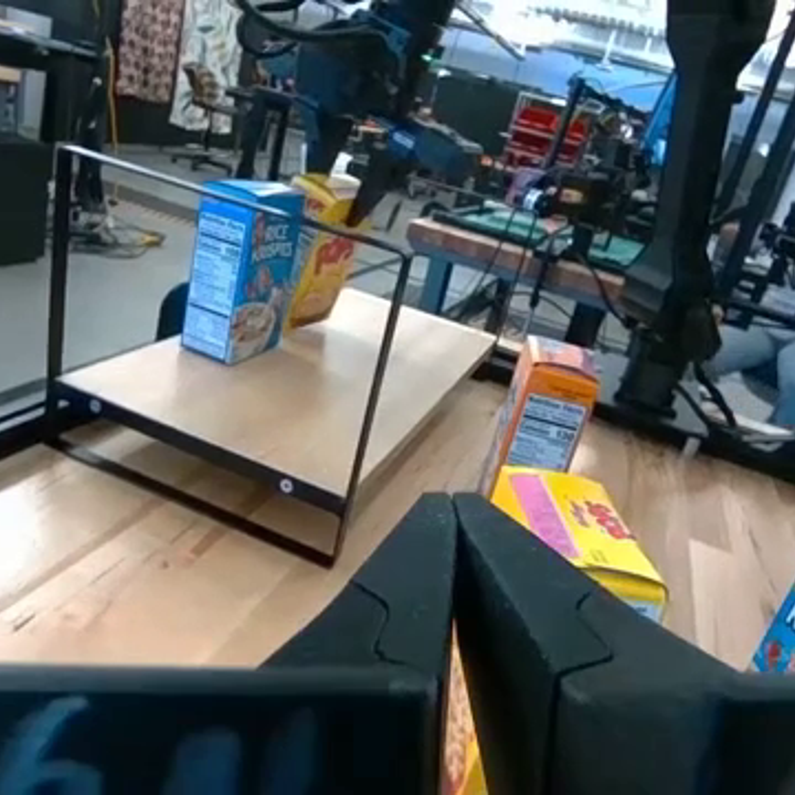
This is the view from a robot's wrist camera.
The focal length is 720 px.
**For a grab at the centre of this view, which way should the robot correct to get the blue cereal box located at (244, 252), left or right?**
left

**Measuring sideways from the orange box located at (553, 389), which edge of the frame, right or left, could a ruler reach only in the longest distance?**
left

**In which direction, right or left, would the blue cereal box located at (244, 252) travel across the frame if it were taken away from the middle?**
left

